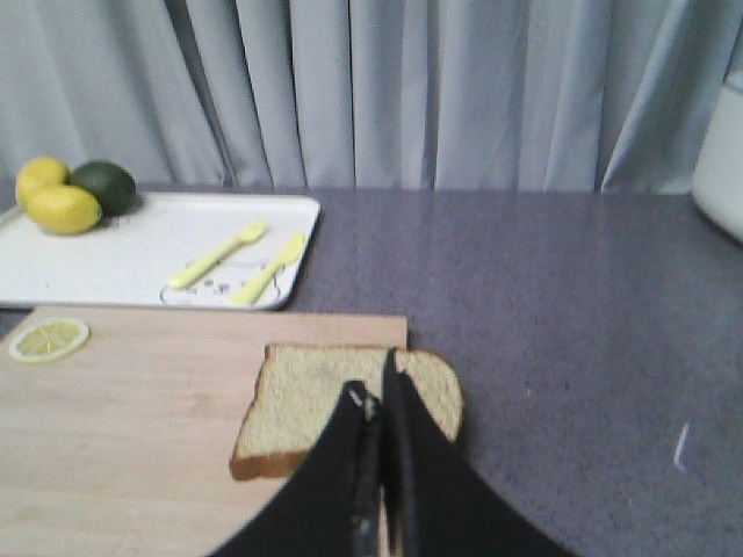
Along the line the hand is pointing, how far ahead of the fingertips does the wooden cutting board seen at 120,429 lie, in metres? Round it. About 0.22 metres
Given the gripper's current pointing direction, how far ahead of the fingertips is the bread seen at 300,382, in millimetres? About 245 millimetres
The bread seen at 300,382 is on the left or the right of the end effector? Left
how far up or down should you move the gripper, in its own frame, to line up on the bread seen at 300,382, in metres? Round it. Down by 0.14 metres
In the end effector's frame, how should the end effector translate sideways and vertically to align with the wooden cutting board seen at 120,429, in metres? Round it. Left by 0.17 metres / down by 0.17 metres
